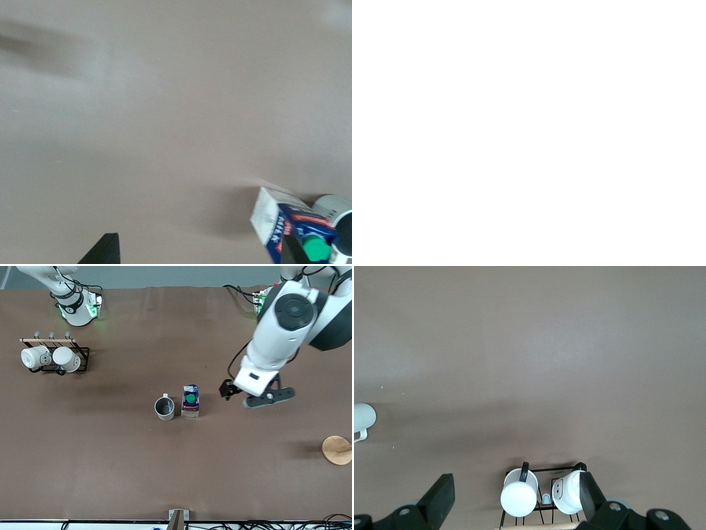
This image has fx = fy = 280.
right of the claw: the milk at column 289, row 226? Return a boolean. True
